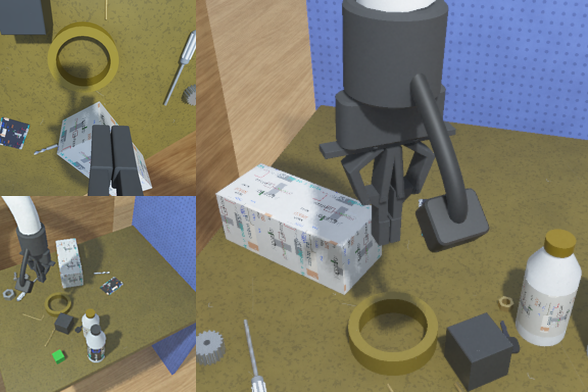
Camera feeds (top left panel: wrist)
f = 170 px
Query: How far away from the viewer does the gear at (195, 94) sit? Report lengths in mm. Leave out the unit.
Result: 289
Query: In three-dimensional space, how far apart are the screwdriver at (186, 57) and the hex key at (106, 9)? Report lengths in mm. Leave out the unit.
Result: 134
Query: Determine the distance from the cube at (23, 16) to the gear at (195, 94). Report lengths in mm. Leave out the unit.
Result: 276
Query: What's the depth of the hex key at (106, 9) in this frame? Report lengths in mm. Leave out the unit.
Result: 219
